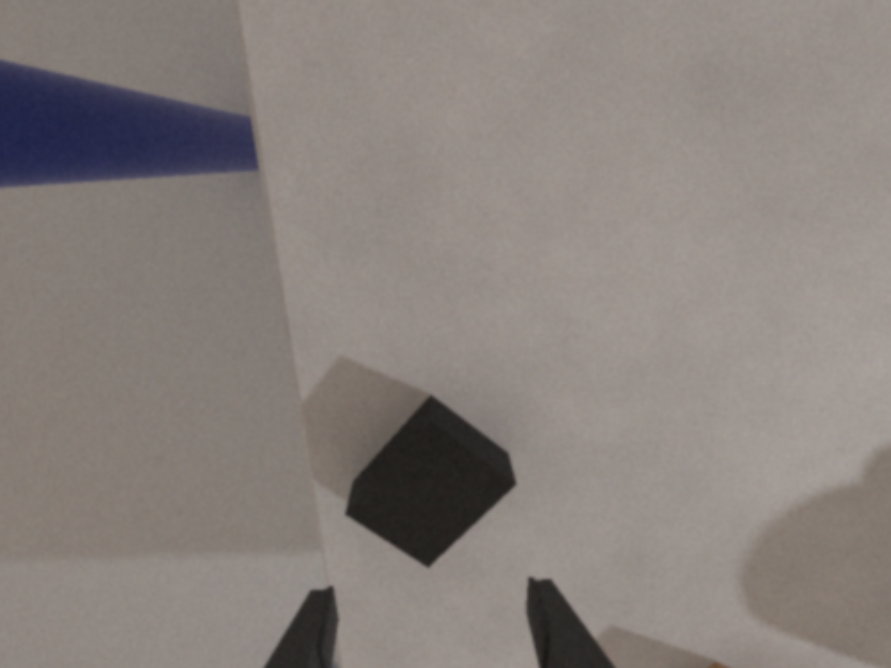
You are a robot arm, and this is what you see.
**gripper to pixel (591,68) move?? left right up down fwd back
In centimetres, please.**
right by 4.1 centimeters, up by 10.1 centimeters and forward by 7.0 centimeters

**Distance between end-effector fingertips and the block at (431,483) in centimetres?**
4.9 centimeters

